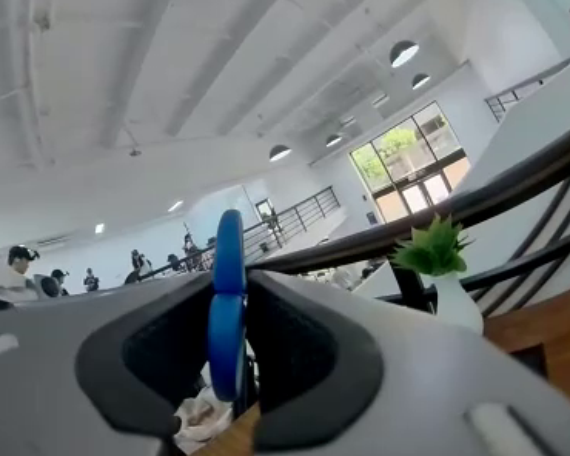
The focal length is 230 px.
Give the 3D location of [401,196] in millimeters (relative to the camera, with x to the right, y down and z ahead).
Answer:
(3727, -862, 7381)

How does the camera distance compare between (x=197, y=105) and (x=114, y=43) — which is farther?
(x=197, y=105)

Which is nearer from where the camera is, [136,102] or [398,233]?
[398,233]

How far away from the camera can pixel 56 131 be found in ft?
8.140

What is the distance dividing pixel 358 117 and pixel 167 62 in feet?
18.018

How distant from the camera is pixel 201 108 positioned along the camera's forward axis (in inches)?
167.59

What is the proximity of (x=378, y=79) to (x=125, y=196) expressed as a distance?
716.4cm

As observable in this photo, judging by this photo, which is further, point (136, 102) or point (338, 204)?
point (338, 204)

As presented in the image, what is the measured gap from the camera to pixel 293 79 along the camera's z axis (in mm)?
4573

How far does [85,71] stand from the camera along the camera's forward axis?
1.881 m

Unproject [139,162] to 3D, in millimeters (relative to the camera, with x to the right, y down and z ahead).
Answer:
(-3257, -1355, 4478)

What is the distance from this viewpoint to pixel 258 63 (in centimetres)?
369.7

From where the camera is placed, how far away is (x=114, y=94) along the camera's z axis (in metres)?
2.594

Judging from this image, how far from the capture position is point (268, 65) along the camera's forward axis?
3.922m

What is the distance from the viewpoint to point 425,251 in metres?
0.466

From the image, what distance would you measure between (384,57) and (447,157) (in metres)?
3.368

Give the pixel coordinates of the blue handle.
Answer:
(228, 313)

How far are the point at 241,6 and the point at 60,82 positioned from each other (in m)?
2.763
